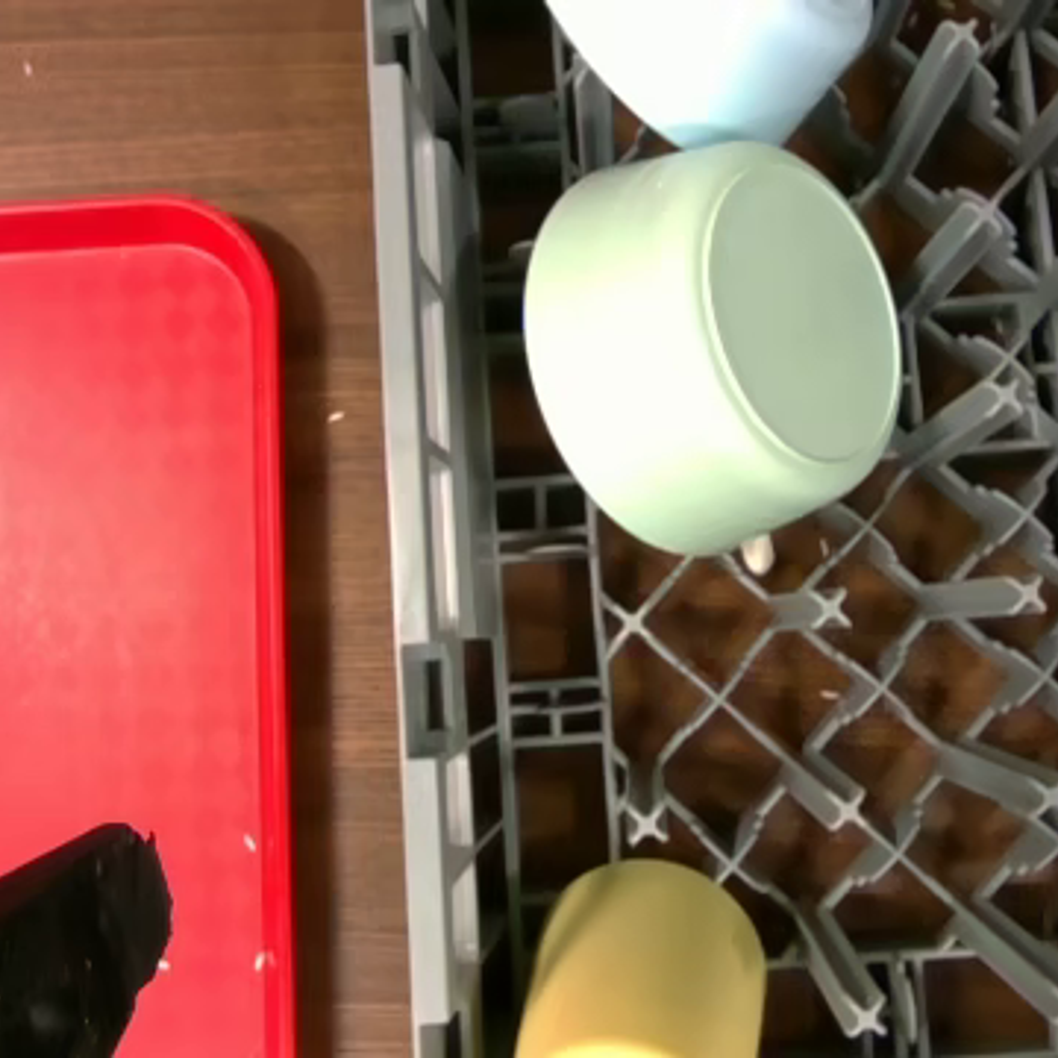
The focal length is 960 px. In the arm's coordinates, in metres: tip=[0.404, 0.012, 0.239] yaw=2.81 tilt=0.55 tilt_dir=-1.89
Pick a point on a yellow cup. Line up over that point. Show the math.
Yellow cup: pixel (650, 956)
Where the gripper would land: (612, 709)
Gap right in the image ≈ 0.011 m
Gap up in the image ≈ -0.063 m
Image right, in the arm's axes = (cos(yaw), sin(yaw)) = (cos(2.81), sin(2.81)) = (-0.946, 0.326)
Image up, in the arm's axes = (-sin(yaw), cos(yaw)) = (-0.326, -0.946)
Move = gap right * image right + gap up * image up = 0.011 * (-0.946, 0.326) + (-0.063) * (-0.326, -0.946) = (0.010, 0.063) m
Target = tip + move = (0.404, 0.012) + (0.010, 0.063) = (0.414, 0.075) m
Distance to move = sqrt(0.010^2 + 0.063^2) = 0.064 m
Lined up to begin with (within 0.02 m)? 0.064 >= 0.02, so no
